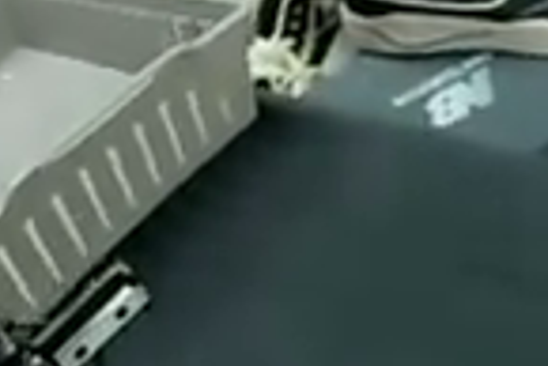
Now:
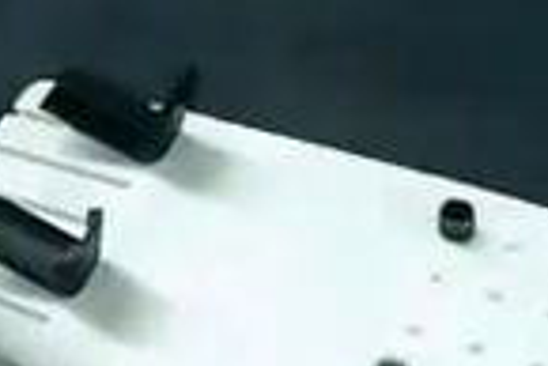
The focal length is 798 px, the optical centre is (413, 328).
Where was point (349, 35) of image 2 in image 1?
out of view
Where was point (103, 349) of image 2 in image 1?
out of view
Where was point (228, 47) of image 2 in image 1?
out of view
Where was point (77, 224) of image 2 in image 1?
out of view
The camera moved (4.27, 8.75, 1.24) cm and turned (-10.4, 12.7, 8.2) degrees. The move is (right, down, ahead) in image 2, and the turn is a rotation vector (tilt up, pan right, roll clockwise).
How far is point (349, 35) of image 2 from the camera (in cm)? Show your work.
Same point in image 1: out of view, so can't triangulate
Estimated depth ≈ 32.4 cm
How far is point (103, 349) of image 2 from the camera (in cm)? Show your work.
Same point in image 1: out of view, so can't triangulate
Estimated depth ≈ 25.1 cm
